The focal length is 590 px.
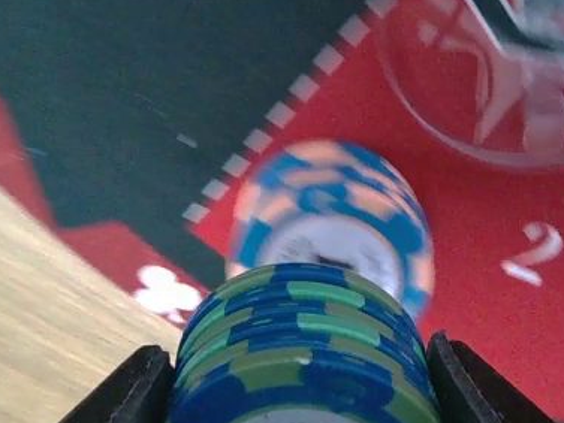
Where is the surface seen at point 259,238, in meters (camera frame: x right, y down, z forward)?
(-0.004, 0.005, 0.116)

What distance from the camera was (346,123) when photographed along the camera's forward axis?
0.396 feet

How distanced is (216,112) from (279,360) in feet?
0.217

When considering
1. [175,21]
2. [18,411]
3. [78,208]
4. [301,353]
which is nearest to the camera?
[301,353]

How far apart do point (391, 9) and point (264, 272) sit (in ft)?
0.185

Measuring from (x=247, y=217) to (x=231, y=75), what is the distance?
0.029m

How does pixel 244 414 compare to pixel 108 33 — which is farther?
pixel 108 33

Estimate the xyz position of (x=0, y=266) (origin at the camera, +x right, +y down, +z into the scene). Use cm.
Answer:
(-7.0, 1.4, 14.9)

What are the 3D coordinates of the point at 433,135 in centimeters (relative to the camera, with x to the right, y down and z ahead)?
(3.1, -1.6, 11.9)

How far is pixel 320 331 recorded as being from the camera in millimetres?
76

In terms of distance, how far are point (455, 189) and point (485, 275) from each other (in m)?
0.023

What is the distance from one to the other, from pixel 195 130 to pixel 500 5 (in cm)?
6.6

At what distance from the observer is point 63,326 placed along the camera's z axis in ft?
0.509

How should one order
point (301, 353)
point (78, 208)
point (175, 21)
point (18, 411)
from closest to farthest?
point (301, 353) < point (175, 21) < point (78, 208) < point (18, 411)

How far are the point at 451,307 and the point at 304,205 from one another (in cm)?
5.0

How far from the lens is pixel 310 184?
0.368ft

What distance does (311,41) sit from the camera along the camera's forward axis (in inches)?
4.50

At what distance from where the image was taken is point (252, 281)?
0.294 feet

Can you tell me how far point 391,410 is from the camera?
0.072 m

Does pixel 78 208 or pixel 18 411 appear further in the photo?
pixel 18 411

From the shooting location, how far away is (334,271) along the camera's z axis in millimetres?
90

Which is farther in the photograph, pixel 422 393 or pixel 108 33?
pixel 108 33

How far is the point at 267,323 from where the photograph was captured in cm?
7.8
